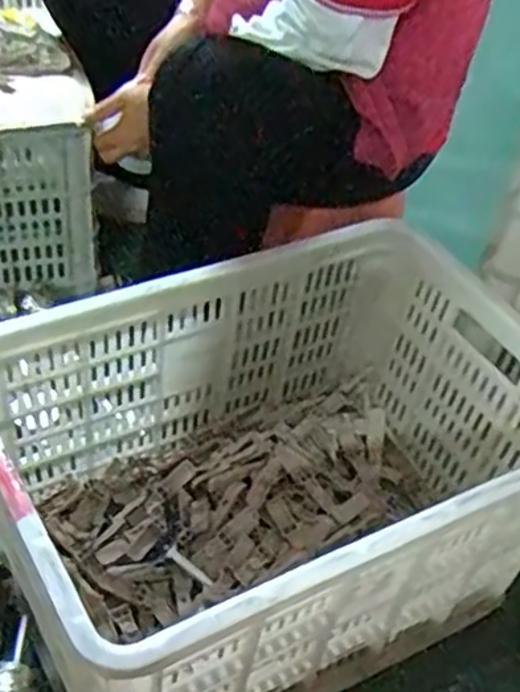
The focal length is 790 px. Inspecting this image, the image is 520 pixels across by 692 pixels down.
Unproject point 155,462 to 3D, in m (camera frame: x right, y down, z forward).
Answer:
(-0.128, 0.143, 0.949)

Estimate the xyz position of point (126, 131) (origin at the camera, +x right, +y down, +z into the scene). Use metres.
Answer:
(-0.186, -0.288, 1.125)

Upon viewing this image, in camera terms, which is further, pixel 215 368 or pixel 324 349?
pixel 324 349

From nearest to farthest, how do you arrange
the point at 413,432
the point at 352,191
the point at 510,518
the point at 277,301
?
the point at 510,518, the point at 277,301, the point at 413,432, the point at 352,191

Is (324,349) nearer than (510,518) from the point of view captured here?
No

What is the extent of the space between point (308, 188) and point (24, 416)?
0.503 m

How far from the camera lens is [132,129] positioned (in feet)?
3.704

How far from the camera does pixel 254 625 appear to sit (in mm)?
597

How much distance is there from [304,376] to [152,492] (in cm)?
26.4

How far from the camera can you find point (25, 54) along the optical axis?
119.6 cm

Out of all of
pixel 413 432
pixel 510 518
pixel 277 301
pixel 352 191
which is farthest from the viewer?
pixel 352 191

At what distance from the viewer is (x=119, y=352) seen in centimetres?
82.4

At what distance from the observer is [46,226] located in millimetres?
1190

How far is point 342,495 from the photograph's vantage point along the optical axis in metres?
0.966

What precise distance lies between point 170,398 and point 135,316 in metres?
0.142

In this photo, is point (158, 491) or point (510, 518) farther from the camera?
point (158, 491)

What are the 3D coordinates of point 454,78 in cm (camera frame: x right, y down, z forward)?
(23.5, -32.0, 105.7)

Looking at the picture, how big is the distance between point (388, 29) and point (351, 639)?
67.3 centimetres

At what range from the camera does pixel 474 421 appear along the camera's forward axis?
0.931 meters

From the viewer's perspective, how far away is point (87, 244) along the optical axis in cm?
121.6

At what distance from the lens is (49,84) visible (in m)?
1.167

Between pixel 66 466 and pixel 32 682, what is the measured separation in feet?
0.854

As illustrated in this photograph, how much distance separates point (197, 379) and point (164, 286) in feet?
0.501
